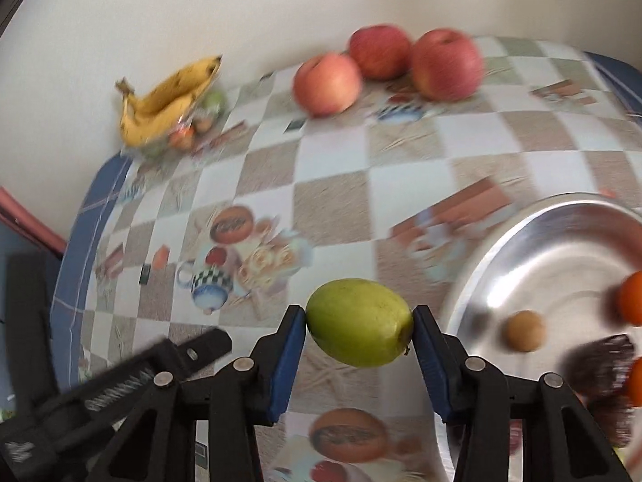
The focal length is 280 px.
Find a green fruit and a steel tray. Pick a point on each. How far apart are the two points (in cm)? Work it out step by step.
Green fruit: pixel (359, 321), depth: about 10.5 cm
Steel tray: pixel (492, 261), depth: about 14.4 cm
Difference in the image plane: about 7.9 cm
Depth difference = 14.4 - 10.5 = 3.9 cm
Distance = sqrt(difference in the image plane^2 + depth difference^2) = sqrt(7.9^2 + 3.9^2) = 8.8 cm
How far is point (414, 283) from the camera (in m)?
0.181
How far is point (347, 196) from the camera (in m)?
0.218
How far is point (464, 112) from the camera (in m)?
0.231
